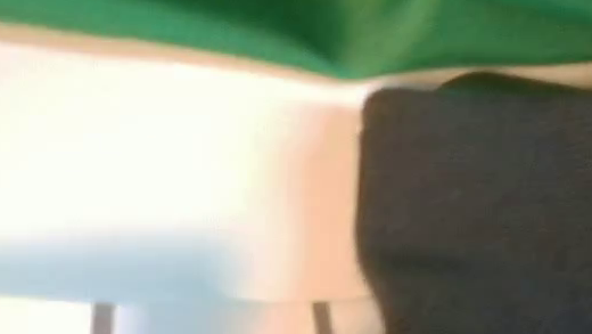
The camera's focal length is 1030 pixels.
Q: What depth would a depth sensor at the camera report for the surface at column 68, row 252? (Unit: cm) Reply in plain English.
A: Roughly 12.6 centimeters from the viewpoint.
Q: How far is the surface at column 68, row 233 to the surface at column 368, row 66? (Unit: cm) Reply in plain English.
A: About 4.8 centimeters apart.
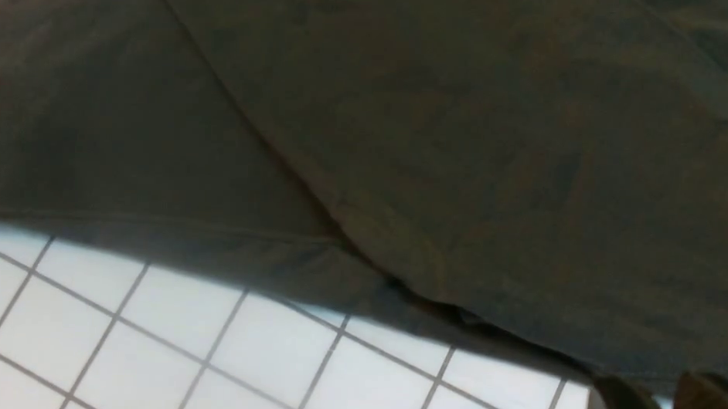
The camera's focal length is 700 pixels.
Q: What depth would a depth sensor at the camera report for the surface at column 683, row 289? (Unit: cm) Reply in plain English.
A: Roughly 29.9 centimeters from the viewpoint.
Q: How far is the surface at column 267, row 235 to the surface at column 160, row 177? (Unit: cm) Reply in plain English.
A: About 6.2 centimeters apart.
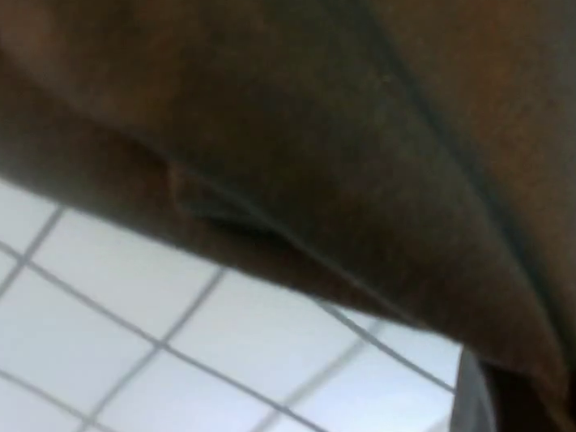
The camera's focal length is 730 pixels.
Q: What depth would a depth sensor at the camera report for the surface at column 198, row 370? (Unit: cm) Reply in plain English.
A: Roughly 22.7 centimeters from the viewpoint.
Q: How far is the surface at column 116, row 293 to the surface at column 198, row 418? (Unit: cm) Reply in plain English.
A: About 5.1 centimeters apart.
